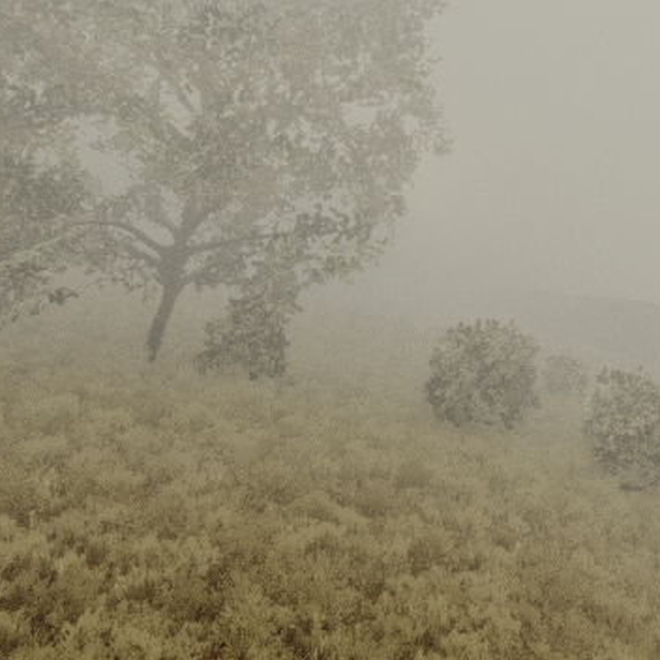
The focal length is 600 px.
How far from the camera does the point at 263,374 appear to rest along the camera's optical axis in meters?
19.9

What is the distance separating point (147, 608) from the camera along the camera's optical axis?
22.2 feet

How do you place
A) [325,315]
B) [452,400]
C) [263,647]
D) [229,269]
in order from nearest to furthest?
[263,647], [452,400], [229,269], [325,315]

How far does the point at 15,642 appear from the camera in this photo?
6289mm

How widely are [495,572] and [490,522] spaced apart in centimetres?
122

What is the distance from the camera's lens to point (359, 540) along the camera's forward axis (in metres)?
8.51

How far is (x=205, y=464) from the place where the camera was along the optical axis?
425 inches

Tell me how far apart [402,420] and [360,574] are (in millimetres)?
8058

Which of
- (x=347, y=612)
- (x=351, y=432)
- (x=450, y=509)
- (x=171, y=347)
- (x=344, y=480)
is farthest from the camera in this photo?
(x=171, y=347)

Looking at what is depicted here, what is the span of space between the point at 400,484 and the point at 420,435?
306 cm

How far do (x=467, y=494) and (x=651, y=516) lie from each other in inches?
153

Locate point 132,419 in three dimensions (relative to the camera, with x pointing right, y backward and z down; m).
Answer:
(-3.58, -12.54, 1.56)

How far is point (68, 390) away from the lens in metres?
13.9

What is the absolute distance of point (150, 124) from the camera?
49.5ft

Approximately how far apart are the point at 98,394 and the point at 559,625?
10238mm

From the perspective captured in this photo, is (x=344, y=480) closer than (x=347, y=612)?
No

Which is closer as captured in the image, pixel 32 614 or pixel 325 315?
pixel 32 614

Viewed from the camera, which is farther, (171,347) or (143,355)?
(171,347)

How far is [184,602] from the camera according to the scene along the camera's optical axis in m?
6.99

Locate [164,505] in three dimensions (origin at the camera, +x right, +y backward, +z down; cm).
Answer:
(-201, -857, 215)

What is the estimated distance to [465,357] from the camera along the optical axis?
1732 cm
